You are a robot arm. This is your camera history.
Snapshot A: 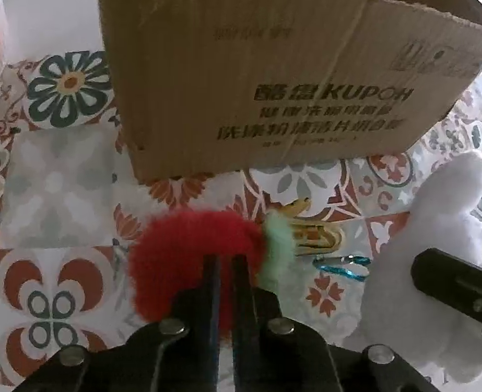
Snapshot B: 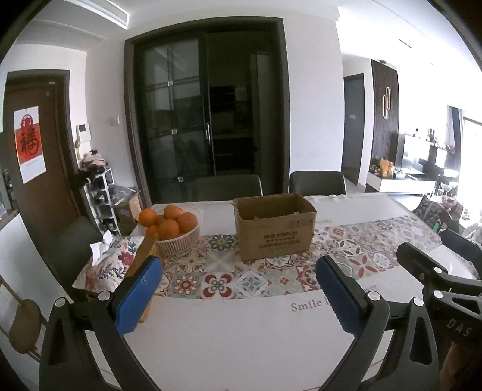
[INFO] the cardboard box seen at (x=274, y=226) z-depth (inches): 20.1
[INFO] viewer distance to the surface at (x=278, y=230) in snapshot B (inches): 20.5
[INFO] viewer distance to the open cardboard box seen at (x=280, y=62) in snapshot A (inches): 5.3
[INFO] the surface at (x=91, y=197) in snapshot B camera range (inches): 61.6
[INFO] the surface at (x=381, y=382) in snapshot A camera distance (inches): 2.3
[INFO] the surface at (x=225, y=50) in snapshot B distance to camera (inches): 54.5
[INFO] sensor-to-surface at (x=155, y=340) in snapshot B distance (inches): 12.4
